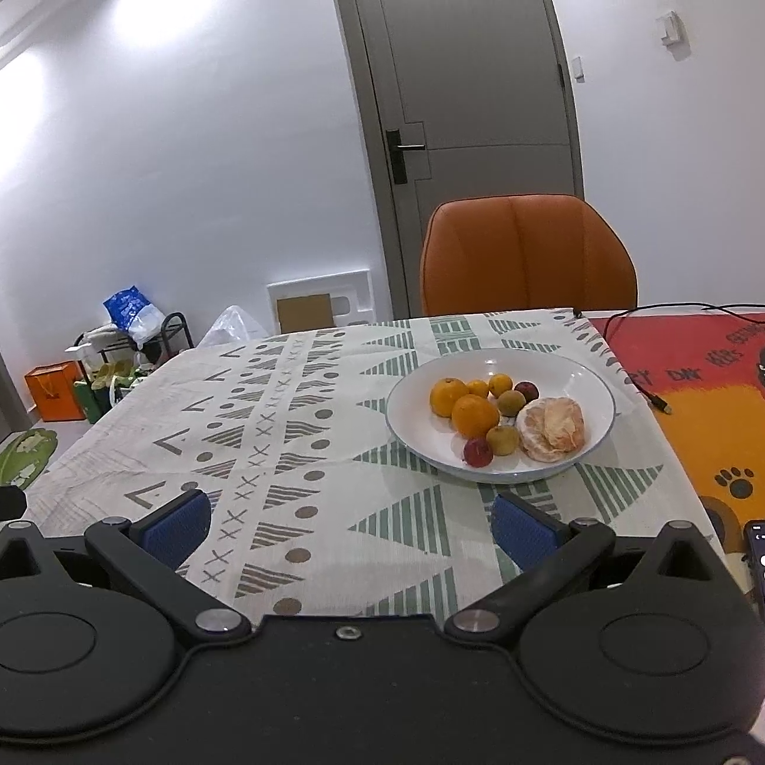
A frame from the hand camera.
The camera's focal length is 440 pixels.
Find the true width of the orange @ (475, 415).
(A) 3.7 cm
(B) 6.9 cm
A

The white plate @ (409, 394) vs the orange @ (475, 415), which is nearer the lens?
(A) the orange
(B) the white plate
A

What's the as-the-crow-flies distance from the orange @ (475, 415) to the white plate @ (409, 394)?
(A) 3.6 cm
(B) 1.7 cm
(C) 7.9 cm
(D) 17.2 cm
C

